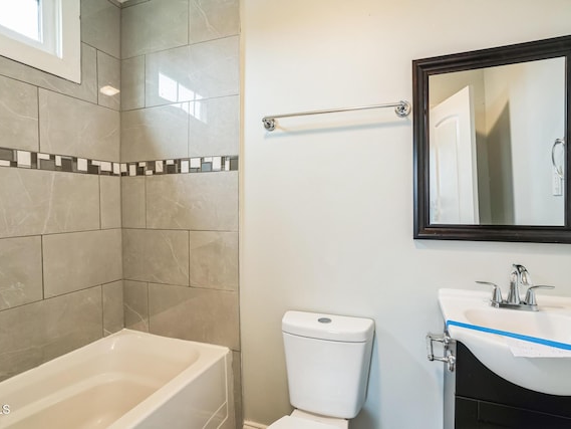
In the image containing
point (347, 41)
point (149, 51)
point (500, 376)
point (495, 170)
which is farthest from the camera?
point (149, 51)

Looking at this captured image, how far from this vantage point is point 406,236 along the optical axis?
1.31m

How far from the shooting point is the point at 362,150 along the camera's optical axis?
1366mm

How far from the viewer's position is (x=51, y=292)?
60.8 inches

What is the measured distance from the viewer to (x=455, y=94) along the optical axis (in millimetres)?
1229

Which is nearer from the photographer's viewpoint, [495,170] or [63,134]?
[495,170]

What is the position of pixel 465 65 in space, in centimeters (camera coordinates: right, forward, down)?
(76, 120, -63)

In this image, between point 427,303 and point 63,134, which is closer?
point 427,303

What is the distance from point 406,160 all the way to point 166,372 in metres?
1.72

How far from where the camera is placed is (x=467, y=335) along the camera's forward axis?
892 mm

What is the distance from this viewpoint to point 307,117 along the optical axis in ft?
4.79

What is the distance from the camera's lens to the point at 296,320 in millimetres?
1358

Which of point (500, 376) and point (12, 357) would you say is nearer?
point (500, 376)

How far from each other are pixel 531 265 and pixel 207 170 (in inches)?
62.8

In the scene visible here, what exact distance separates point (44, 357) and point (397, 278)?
1796 millimetres

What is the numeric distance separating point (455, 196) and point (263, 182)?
92 cm

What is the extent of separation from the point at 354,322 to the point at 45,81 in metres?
1.92

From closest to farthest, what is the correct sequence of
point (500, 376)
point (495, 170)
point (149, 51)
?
point (500, 376) < point (495, 170) < point (149, 51)

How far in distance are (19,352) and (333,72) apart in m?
2.01

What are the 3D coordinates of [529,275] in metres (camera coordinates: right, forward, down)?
(0.99, 1.13, 0.25)

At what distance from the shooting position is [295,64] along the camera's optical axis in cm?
149

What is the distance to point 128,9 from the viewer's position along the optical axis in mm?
1858

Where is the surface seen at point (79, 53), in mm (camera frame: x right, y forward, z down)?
(-1137, 1661, -891)
